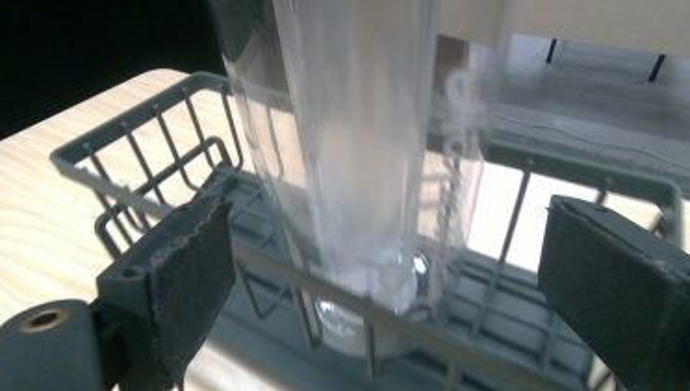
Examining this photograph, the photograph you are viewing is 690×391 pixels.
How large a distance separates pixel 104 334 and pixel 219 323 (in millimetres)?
157

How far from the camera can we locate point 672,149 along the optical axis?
4.401ft

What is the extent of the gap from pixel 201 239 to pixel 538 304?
159 mm

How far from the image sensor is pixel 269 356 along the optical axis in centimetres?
19.5

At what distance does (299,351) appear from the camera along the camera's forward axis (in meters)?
0.193

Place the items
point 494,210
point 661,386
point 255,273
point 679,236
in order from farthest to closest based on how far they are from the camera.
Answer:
point 494,210
point 255,273
point 679,236
point 661,386

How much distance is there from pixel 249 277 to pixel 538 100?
1677mm

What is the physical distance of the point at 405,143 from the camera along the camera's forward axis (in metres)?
0.101

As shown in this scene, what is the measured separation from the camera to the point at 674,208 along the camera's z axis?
0.128 metres

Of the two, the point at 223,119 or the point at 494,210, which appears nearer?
the point at 494,210

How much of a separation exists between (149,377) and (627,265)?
0.085 m

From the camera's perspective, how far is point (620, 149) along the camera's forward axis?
4.451 feet

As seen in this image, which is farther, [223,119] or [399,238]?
[223,119]

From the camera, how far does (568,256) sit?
0.085m

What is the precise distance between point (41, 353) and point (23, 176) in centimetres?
37.6

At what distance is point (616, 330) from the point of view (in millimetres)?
74

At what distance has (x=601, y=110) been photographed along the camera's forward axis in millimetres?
1531

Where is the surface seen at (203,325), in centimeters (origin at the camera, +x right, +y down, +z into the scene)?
(-2.8, 2.6, 8.1)

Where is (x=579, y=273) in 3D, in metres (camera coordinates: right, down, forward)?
(0.048, 0.016, 0.082)

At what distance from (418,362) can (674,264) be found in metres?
0.132

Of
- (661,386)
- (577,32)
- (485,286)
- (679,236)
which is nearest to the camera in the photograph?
(661,386)

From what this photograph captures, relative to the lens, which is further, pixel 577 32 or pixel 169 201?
pixel 577 32

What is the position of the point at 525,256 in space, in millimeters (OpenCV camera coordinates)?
(110, 37, 245)
